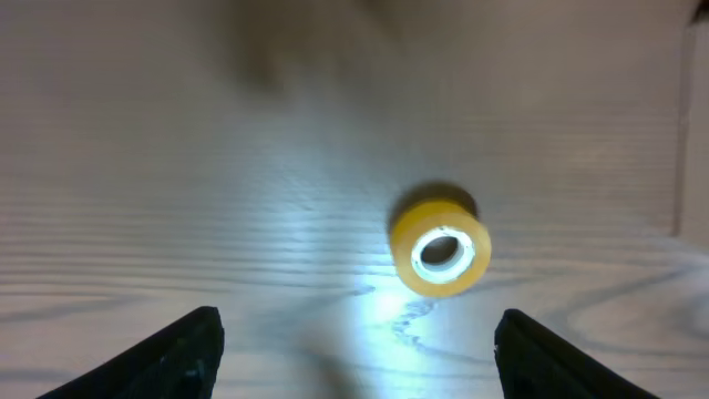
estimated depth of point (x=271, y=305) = 0.226 m
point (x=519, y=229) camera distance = 0.225 m
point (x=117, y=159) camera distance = 0.188 m
